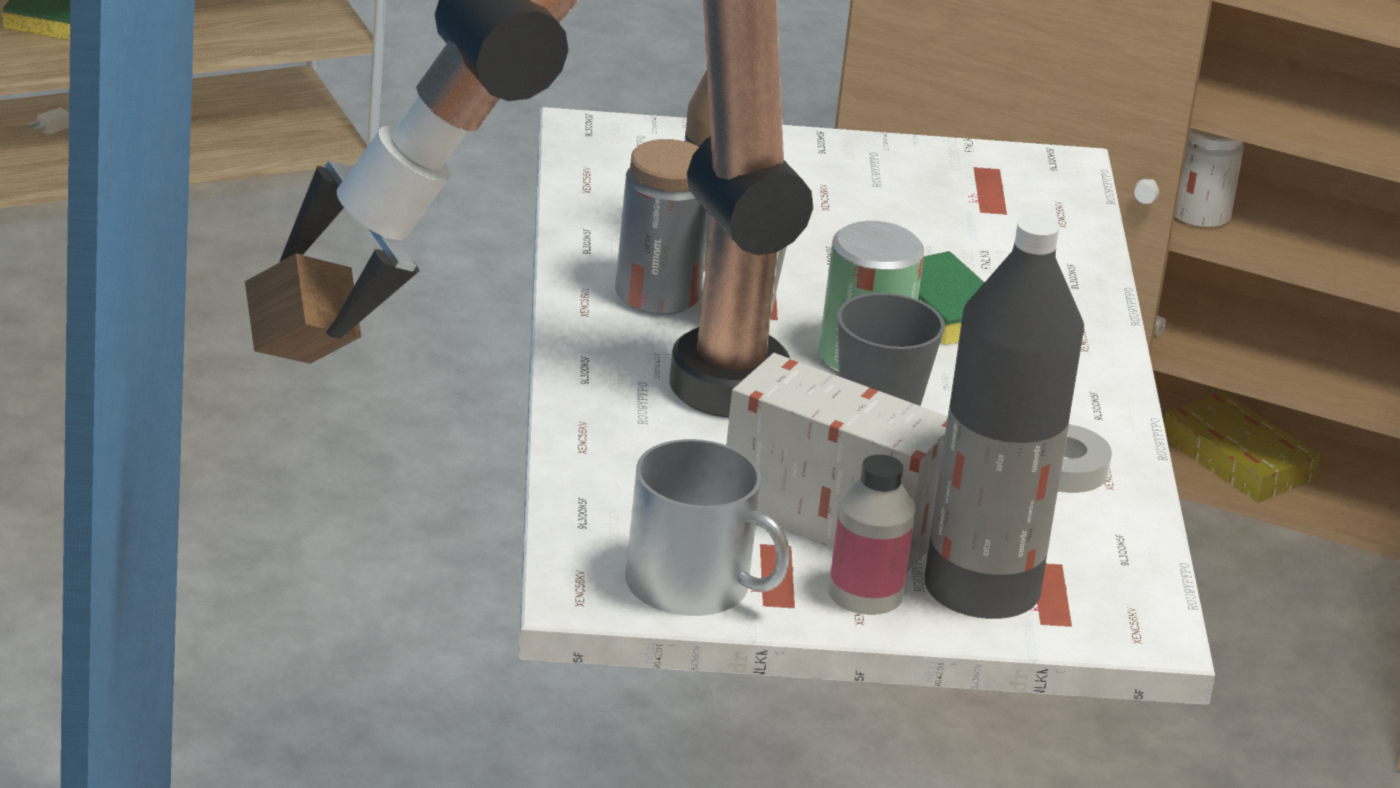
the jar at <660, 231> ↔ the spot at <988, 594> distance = 0.47 metres
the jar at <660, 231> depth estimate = 3.35 metres
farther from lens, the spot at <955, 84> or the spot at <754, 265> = the spot at <955, 84>
